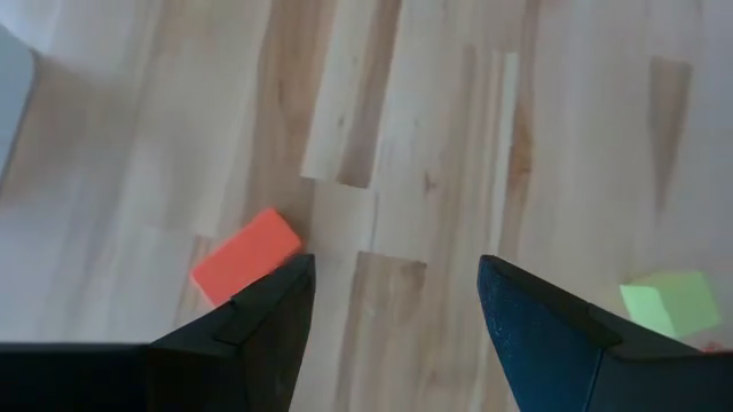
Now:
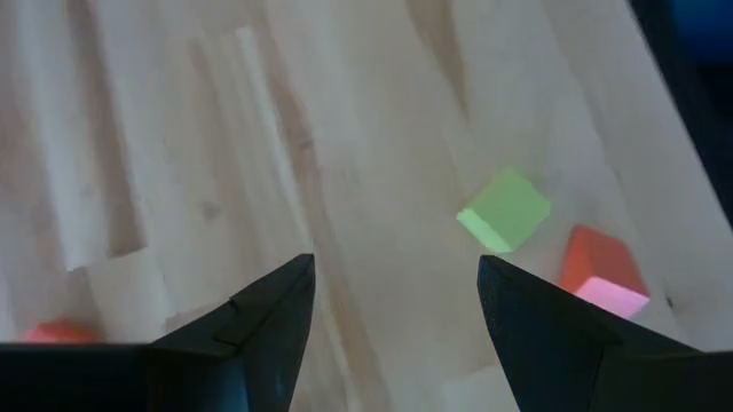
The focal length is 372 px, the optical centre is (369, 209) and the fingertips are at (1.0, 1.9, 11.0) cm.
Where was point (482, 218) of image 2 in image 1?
[661, 297]
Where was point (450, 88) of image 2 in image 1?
[654, 174]
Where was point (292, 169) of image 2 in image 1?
[506, 184]
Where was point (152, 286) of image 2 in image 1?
[361, 221]
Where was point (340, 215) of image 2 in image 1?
[528, 240]
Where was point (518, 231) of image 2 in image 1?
[686, 323]
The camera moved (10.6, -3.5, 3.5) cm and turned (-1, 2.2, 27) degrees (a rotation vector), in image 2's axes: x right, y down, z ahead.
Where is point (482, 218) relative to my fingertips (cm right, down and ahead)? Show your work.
Same point in image 1: (661, 297)
Lens distortion: small
With the camera's turn undone = (661, 297) rotated by (1, -2.2, -27) degrees = (645, 154)
Shift in x = 645 − 482 = 163 px
Pixels from centre = 645 − 369 = 276 px
Depth = (focal length × move right − pixels from centre × move ahead) ÷ shift = (372 × 10.6 − 276 × 3.5) ÷ 163 = (3943.2 − 966) ÷ 163 = 2977.2 ÷ 163 = 18.3 cm
Right of the camera = (x − centre x) × depth ÷ focal length = (482 − 369) × 18.3 ÷ 372 = 5.6 cm
Down from the camera = (y − centre y) × depth ÷ focal length = (218 − 209) × 18.3 ÷ 372 = 0.4 cm
From the fingertips = (right, down, depth) − fingertips = (5.6, 0.4, 18.3) − (1.0, 1.9, 11.0) = (4.6, -1.5, 7.3) cm
Is that point where the fingertips would close? no
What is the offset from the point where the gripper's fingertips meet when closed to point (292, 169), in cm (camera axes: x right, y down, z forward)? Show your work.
Same point in image 1: (506, 184)
Lens distortion: small
With the camera's turn undone = (506, 184) rotated by (1, -2.2, -27) degrees = (463, 122)
Shift in x = 463 − 292 = 171 px
Pixels from centre = 463 − 369 = 94 px
Depth = (focal length × move right − pixels from centre × move ahead) ÷ shift = (372 × 10.6 − 94 × 3.5) ÷ 171 = (3943.2 − 329) ÷ 171 = 3614.2 ÷ 171 = 21.1 cm
Right of the camera = (x − centre x) × depth ÷ focal length = (292 − 369) × 21.1 ÷ 372 = -4.4 cm
Down from the camera = (y − centre y) × depth ÷ focal length = (169 − 209) × 21.1 ÷ 372 = -2.3 cm
From the fingertips = (right, down, depth) − fingertips = (-4.4, -2.3, 21.1) − (1.0, 1.9, 11.0) = (-5.4, -4.2, 10.1) cm
Is that point where the fingertips would close? no
